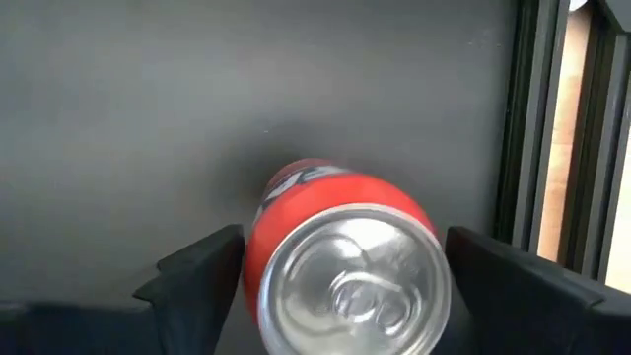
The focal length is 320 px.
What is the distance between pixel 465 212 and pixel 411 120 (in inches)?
2.96

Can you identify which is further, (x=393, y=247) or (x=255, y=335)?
(x=255, y=335)

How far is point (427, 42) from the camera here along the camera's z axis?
0.673 ft

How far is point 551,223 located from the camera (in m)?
0.231

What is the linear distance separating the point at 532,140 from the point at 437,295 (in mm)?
173

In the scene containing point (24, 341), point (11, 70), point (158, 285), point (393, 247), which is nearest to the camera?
point (24, 341)

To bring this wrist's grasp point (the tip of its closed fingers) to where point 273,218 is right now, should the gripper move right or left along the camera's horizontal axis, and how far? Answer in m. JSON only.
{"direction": "left", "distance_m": 0.023}

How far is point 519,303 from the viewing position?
7.4 centimetres

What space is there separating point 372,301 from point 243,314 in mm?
153

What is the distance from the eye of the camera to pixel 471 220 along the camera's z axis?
0.733ft

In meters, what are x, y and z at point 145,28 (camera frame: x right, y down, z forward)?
(-0.101, -0.089, 0.186)

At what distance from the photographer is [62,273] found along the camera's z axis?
19.5 centimetres

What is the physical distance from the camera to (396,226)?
0.274 feet

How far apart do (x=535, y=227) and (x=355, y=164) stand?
130mm

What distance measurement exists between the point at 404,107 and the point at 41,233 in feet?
0.781

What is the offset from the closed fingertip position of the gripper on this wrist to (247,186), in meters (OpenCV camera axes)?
(-0.055, -0.014, 0.093)

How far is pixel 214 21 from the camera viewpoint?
7.46 inches

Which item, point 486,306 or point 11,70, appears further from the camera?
point 11,70

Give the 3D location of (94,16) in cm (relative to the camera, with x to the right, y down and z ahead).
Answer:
(-12.9, -9.4, 18.2)

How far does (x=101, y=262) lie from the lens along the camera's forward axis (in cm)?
19.7

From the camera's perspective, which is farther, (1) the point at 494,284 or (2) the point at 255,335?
(2) the point at 255,335

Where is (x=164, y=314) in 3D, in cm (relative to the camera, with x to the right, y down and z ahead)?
(-2.9, 2.5, 6.0)

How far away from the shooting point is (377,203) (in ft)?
0.276

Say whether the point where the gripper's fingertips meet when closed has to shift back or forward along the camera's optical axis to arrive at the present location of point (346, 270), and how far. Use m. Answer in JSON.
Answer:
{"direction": "back", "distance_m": 0.025}

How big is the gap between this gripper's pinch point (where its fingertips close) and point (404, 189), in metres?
0.117

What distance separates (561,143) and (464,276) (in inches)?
7.51

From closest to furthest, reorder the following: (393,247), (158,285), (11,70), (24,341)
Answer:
(24,341), (158,285), (393,247), (11,70)
